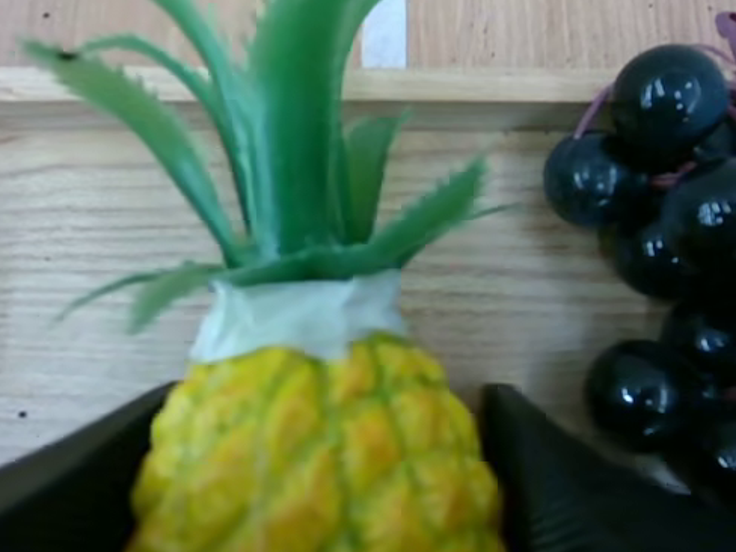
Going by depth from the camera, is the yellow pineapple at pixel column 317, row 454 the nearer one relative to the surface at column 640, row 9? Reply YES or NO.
YES
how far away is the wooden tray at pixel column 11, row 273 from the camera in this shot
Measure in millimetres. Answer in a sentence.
From the viewpoint of this photo, the wooden tray at pixel column 11, row 273 is 141 mm away.
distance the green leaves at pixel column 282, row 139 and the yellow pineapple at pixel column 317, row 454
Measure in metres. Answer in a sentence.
The segment joining the green leaves at pixel column 282, row 139 and the yellow pineapple at pixel column 317, row 454 has a length of 0.05 m.
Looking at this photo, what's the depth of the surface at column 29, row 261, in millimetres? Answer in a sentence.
Measured from the camera, the surface at column 29, row 261 is 141 mm away.
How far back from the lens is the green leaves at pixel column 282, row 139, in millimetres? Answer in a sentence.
Seen from the camera, the green leaves at pixel column 282, row 139 lies at a depth of 88 mm.
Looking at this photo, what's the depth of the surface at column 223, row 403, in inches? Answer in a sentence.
The distance between the lens and the surface at column 223, row 403 is 3 in.
